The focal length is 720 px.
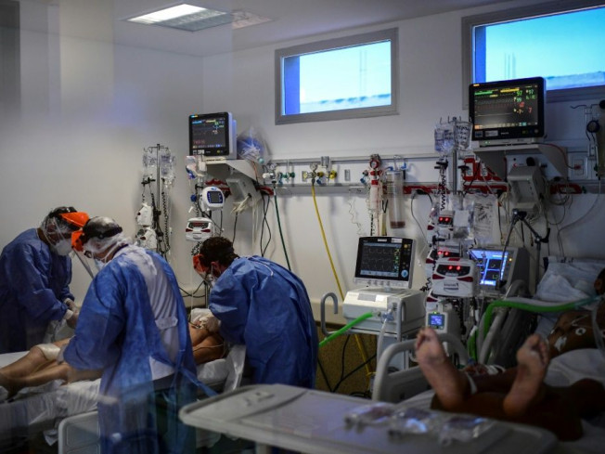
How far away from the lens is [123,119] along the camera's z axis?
306cm

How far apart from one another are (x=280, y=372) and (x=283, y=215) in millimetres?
1785

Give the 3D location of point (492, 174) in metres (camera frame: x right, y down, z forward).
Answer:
(0.98, -0.27, 3.70)

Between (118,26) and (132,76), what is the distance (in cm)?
24

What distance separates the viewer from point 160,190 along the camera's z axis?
3.35 meters

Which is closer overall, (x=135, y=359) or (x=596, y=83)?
(x=135, y=359)

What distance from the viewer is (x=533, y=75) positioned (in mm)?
3591

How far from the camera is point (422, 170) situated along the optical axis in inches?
156

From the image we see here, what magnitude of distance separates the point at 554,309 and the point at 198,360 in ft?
4.77

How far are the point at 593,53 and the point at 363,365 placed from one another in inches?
76.0

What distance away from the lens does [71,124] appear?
278 centimetres

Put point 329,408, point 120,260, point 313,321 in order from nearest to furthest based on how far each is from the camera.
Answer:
point 329,408 < point 120,260 < point 313,321

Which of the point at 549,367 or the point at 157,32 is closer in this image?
the point at 549,367

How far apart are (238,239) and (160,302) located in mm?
1743

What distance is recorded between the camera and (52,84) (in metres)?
2.73

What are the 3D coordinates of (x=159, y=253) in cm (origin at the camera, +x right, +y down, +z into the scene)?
(-59, 11, 295)

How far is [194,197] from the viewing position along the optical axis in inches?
155

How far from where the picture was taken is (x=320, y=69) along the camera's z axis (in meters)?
4.43

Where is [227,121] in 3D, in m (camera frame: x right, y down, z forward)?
(-0.45, -0.64, 4.32)

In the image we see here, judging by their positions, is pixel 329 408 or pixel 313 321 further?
pixel 313 321

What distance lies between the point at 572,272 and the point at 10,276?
2338 mm

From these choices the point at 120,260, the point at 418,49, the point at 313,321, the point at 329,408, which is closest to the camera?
the point at 329,408

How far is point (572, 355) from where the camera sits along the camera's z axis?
2149 mm
